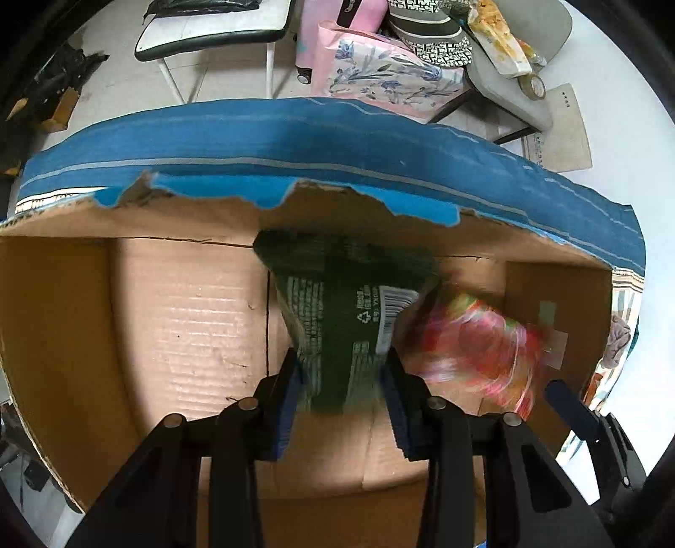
Point (165,338) appears at a camera distance of 144 millimeters.
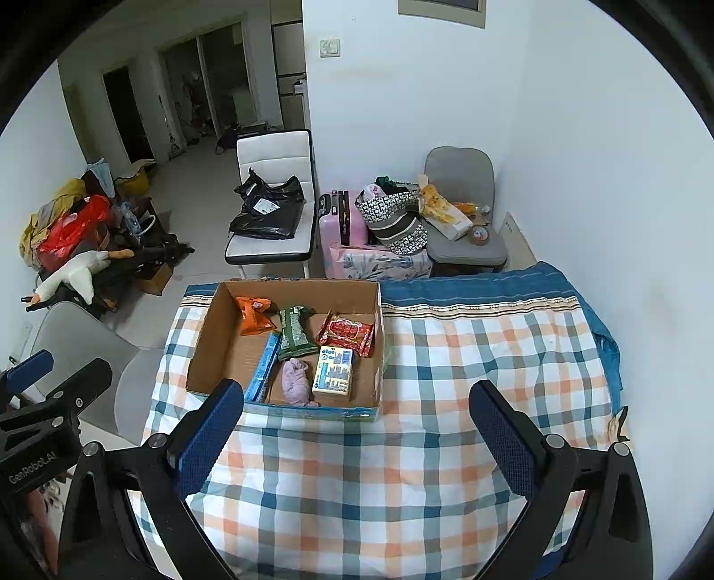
Point (180,238) appears at a camera distance of 2004 millimeters.
